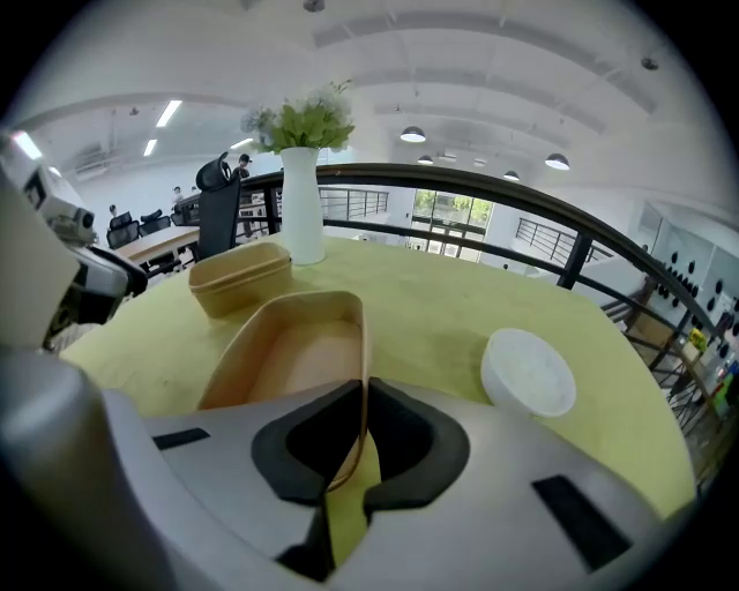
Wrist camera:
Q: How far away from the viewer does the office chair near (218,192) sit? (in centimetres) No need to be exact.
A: 67 cm.
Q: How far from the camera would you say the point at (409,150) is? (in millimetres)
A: 4692 mm.
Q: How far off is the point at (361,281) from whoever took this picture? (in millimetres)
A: 325 mm.
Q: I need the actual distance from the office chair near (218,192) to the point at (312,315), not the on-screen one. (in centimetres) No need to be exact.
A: 102 cm.
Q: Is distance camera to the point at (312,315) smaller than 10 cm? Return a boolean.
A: False
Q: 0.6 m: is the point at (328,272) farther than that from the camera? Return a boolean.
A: False
